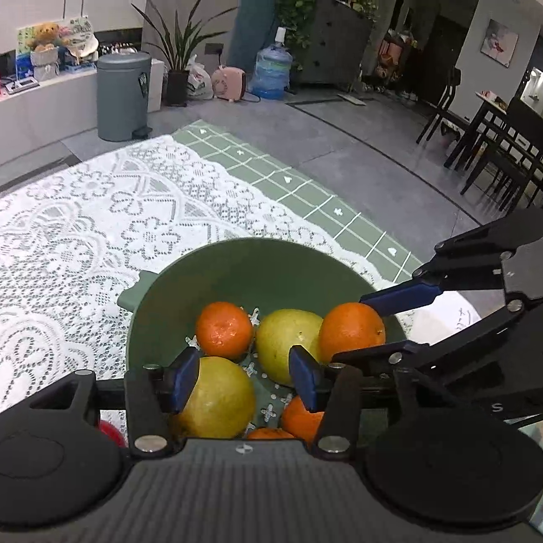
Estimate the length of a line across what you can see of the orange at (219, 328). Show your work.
Actual size ≈ 4.5 cm
Edges: (196, 325), (252, 334)
Size in the image = √((252 - 196)² + (334 - 325)²) = 57 px
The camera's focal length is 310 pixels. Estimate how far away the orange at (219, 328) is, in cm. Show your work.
Depth = focal length × actual size / size in the image = 310 × 4.5 / 57 = 24.5 cm
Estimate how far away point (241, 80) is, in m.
1.732
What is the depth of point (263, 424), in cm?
23.1
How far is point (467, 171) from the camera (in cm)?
222.8
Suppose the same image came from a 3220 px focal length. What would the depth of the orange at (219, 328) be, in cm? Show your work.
Depth = focal length × actual size / size in the image = 3220 × 4.5 / 57 = 254.2 cm
